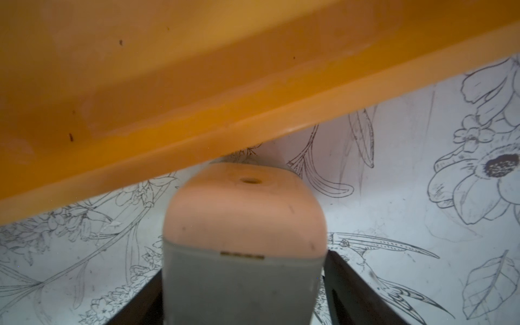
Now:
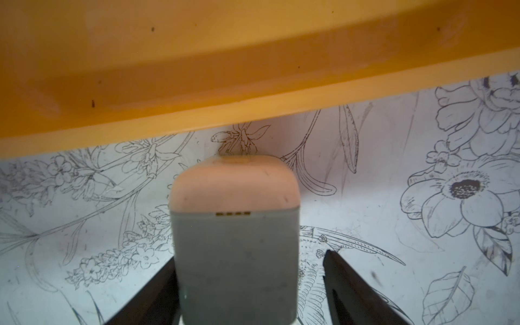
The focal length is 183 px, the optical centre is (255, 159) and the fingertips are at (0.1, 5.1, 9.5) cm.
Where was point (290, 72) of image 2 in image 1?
[284, 65]
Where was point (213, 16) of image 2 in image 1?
[187, 14]
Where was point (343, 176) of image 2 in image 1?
[360, 173]
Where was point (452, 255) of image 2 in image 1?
[492, 240]
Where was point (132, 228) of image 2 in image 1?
[138, 262]
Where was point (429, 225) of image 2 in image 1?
[463, 212]
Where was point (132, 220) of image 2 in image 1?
[137, 253]
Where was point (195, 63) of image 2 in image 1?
[176, 73]
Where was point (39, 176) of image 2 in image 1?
[31, 223]
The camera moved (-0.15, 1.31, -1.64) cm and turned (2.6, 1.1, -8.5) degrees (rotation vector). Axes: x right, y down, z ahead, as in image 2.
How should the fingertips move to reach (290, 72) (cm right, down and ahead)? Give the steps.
In image 1: (284, 65)
Lens distortion: small
Without the rotation = (284, 65) rotated by (-2.6, -1.1, 8.5) degrees = (292, 80)
Shift in y = 80 - 72 = 8 px, too small to triangulate
Estimated depth ≈ 13.4 cm
Right of the camera ≈ 2.6 cm
Down from the camera ≈ -6.0 cm
Offset = (right, down, depth) - fingertips = (2.6, -6.0, 13.4) - (0.1, 5.1, 9.5) = (2.5, -11.1, 3.9) cm
Would closing now pinch that exact spot? no
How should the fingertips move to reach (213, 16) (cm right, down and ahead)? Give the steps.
In image 1: (187, 14)
Lens distortion: small
Without the rotation = (187, 14) rotated by (-2.6, -1.1, 8.5) degrees = (206, 18)
Shift in x = 206 - 213 = -7 px, too small to triangulate
Estimated depth ≈ 13.2 cm
Right of the camera ≈ -3.1 cm
Down from the camera ≈ -9.6 cm
Offset = (right, down, depth) - fingertips = (-3.1, -9.6, 13.2) - (0.1, 5.1, 9.5) = (-3.2, -14.7, 3.7) cm
Would closing now pinch that exact spot? no
